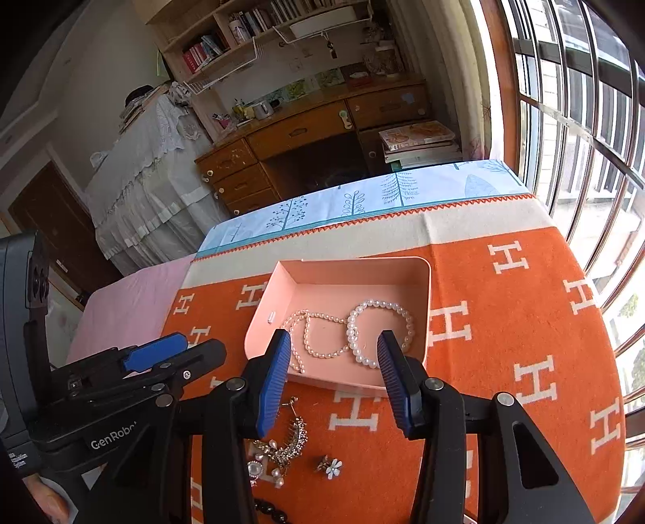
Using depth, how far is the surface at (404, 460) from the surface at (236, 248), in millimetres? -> approx. 432 mm
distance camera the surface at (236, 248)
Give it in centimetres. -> approx. 44.7 cm
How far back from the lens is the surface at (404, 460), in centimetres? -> approx. 16.2 cm
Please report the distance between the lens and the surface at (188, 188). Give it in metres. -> approx. 1.165 m
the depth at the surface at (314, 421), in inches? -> approx. 8.4 in
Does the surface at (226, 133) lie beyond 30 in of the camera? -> yes
